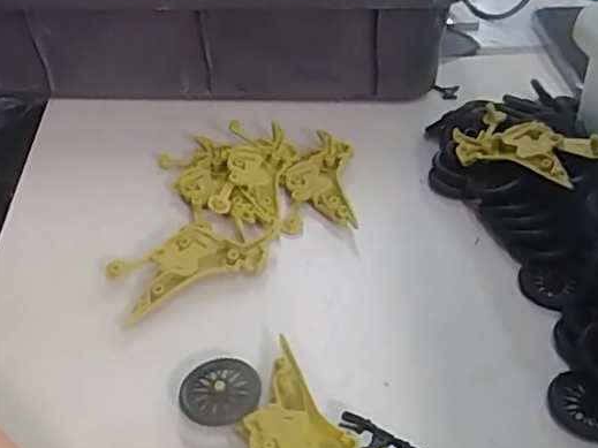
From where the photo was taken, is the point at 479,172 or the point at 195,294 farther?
the point at 479,172

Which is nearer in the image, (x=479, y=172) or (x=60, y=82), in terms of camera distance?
(x=479, y=172)

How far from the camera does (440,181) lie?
1.497 feet

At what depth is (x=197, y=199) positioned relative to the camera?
0.442 metres

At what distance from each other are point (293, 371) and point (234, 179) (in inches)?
6.14

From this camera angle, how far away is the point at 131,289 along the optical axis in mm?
387

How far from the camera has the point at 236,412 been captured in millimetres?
314

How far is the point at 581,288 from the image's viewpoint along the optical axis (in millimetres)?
367

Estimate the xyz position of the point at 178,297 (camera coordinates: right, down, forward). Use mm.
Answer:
(-66, 40, 376)

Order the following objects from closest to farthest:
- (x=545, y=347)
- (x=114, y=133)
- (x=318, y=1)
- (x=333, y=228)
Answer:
1. (x=545, y=347)
2. (x=333, y=228)
3. (x=318, y=1)
4. (x=114, y=133)

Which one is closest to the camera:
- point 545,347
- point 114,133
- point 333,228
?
point 545,347

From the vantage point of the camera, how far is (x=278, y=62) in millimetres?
523

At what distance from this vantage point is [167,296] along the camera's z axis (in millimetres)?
375

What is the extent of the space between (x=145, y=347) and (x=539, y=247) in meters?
0.223

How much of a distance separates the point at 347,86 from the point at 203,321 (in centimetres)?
25.0

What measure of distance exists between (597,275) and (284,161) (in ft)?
0.685

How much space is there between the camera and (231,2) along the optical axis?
0.486 metres

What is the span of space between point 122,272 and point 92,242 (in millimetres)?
44

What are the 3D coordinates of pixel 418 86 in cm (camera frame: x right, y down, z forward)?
(9.3, -10.6, 53.8)

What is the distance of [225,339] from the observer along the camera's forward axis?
1.165 feet

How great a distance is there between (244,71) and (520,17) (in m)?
0.310

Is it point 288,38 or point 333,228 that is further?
point 288,38

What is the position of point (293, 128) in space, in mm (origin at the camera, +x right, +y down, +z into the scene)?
(-5, -75, 543)
